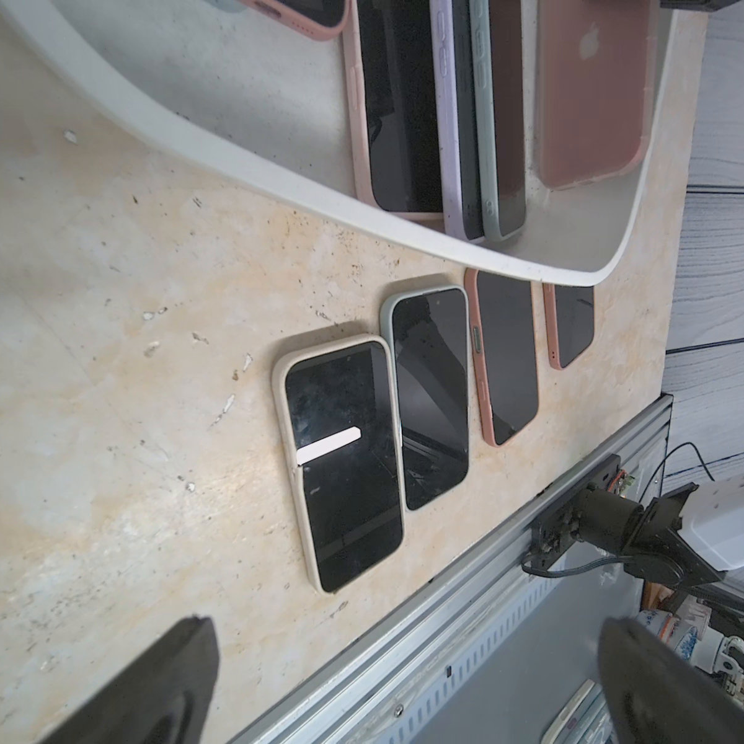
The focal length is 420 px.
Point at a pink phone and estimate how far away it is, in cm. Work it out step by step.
Pixel: (597, 37)
Opposite edges: (539, 94), (653, 94)
Span in the image = 653 - 539 = 114 px
True span: about 7.3 cm
Distance from the camera = focal length * true span / span in the image = 420 * 7.3 / 114 = 26.9 cm
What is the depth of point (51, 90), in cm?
14.6
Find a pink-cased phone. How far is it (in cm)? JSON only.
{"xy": [333, 32], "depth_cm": 19.3}
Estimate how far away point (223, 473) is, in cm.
21.5
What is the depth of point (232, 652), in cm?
23.8
